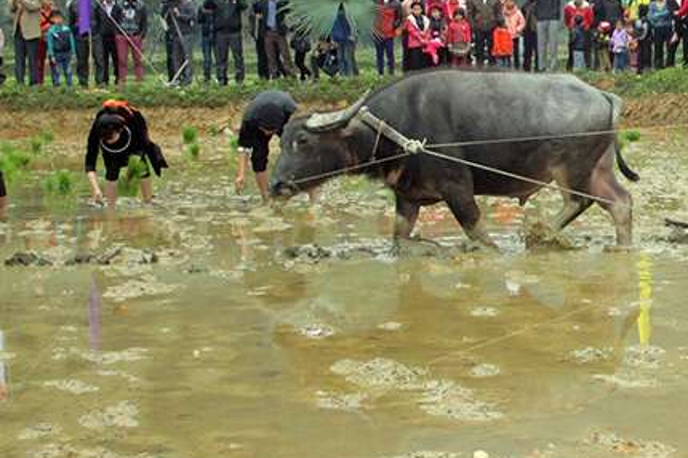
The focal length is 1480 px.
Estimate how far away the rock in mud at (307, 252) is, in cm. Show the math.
Edge pixels: (281, 252), (334, 252)
Actual span ≈ 35.0 cm
Span in pixels = 334 − 281 = 53 px
Distance = focal length × actual span / span in pixels = 1480 × 35.0 / 53 = 977.4 cm
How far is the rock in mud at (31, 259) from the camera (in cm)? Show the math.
Edge pixels: (4, 261), (52, 259)
Actual span ≈ 31.5 cm
Span in pixels = √((52 − 4)² + (261 − 259)²) = 48 px
Distance = focal length × actual span / span in pixels = 1480 × 31.5 / 48 = 971.2 cm
